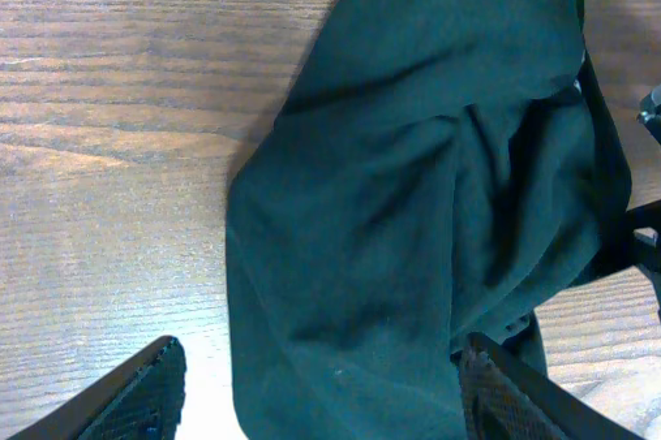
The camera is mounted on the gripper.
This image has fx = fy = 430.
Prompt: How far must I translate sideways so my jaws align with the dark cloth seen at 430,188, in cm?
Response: 6.7 cm right.

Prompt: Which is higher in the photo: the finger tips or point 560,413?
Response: The finger tips.

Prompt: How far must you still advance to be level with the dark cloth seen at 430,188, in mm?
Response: Around 150 mm.

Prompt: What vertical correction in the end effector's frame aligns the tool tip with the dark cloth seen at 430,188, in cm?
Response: 2.4 cm down.

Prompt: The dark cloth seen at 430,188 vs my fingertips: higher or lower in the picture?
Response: Higher.

